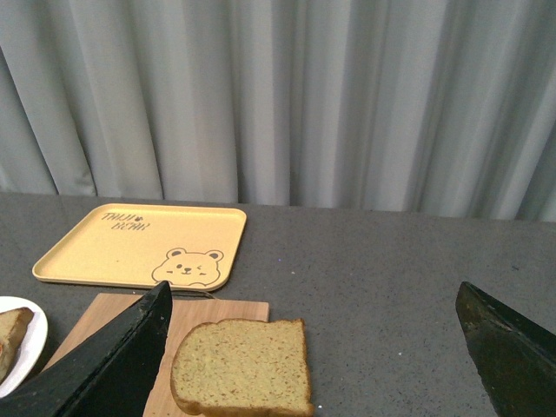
> Alignment to the plate at (x=33, y=342), two components please: lateral and vertical. I need it in centimeters.
29.4 cm to the left, 26.1 cm down
> Tell me the distance between the camera and the plate at (x=33, y=342). I need it in centimeters.
39.9 cm
